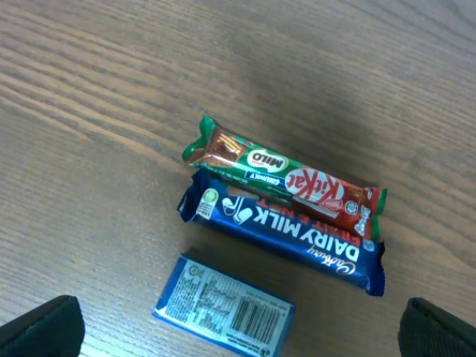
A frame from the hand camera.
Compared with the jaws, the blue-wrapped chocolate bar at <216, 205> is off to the left.
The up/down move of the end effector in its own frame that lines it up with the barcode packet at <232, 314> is 0.08 m down.
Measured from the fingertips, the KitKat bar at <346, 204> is 0.16 m away.
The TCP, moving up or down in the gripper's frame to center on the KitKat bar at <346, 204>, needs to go 0.04 m down.
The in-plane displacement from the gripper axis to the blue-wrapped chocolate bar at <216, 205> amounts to 0.01 m left and 0.03 m down.
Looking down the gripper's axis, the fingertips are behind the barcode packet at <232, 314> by 0.08 m.
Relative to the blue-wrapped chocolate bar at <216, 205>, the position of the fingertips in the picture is lower.
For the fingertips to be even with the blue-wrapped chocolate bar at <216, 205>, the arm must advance 0.13 m.
